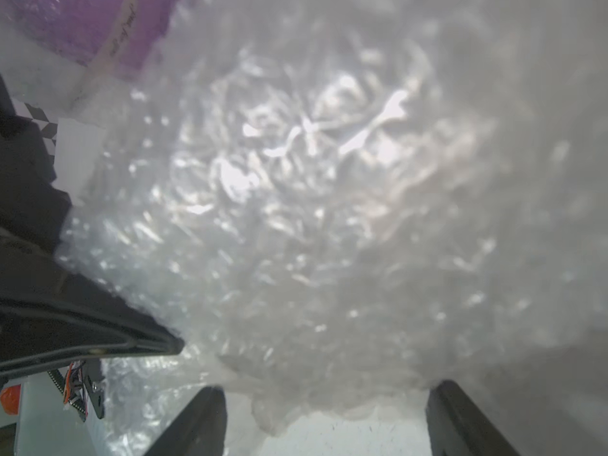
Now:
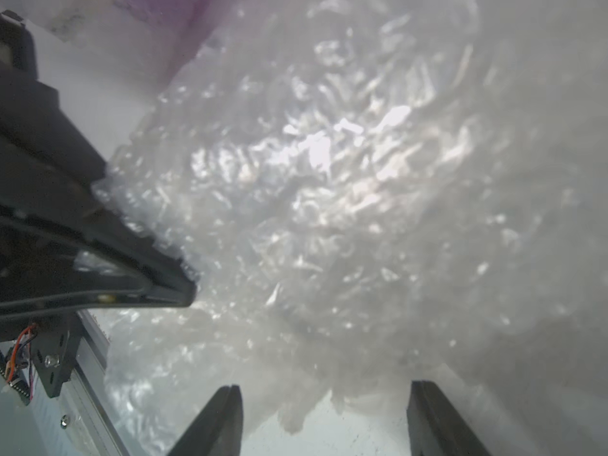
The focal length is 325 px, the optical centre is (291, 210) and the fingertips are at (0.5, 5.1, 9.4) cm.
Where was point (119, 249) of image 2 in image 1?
[91, 314]
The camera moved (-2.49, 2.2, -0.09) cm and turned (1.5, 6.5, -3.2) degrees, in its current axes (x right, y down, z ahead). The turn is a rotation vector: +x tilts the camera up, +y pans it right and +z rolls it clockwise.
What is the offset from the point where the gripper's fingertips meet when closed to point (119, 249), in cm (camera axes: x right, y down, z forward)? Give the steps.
Match in image 1: (91, 314)
Lens distortion: small
Corrected for the turn = (91, 314) rotated by (-1.5, -6.5, 3.2) degrees = (27, 319)
Parallax in x = 27 − 119 = -92 px
Pixels from centre = 27 − 291 = -264 px
Depth = (focal length × move right − pixels from centre × move ahead) ÷ parallax = (325 × (-2.49) − (-264) × (-0.09)) ÷ (-92) = (-809.25 − 23.76) ÷ (-92) = -833.01 ÷ (-92) = 9.1 cm
Right of the camera = (x − centre x) × depth ÷ focal length = (119 − 291) × 9.1 ÷ 325 = -4.8 cm
Down from the camera = (y − centre y) × depth ÷ focal length = (249 − 210) × 9.1 ÷ 325 = 1.1 cm
Offset = (right, down, depth) − fingertips = (-4.8, 1.1, 9.1) − (0.5, 5.1, 9.4) = (-5.3, -4.0, -0.3) cm
Would the fingertips close on that exact spot? no
